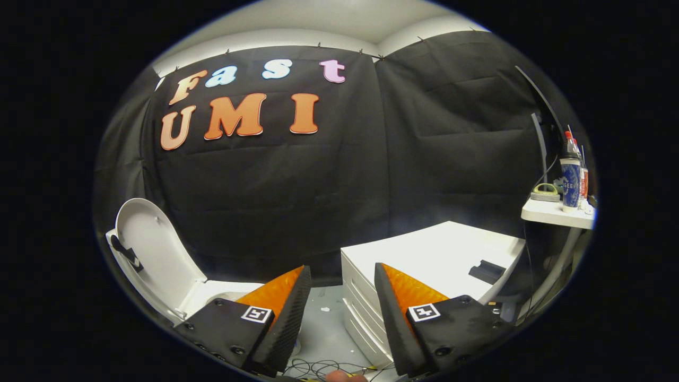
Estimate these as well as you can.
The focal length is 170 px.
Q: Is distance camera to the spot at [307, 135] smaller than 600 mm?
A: Nope.
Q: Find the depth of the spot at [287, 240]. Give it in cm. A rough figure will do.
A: 106 cm.
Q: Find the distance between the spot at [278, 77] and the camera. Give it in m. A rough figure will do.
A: 0.85 m.
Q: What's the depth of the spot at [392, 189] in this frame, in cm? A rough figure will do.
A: 119 cm.
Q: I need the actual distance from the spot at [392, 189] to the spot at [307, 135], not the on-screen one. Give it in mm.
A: 708 mm.
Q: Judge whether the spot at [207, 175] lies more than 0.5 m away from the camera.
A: Yep.
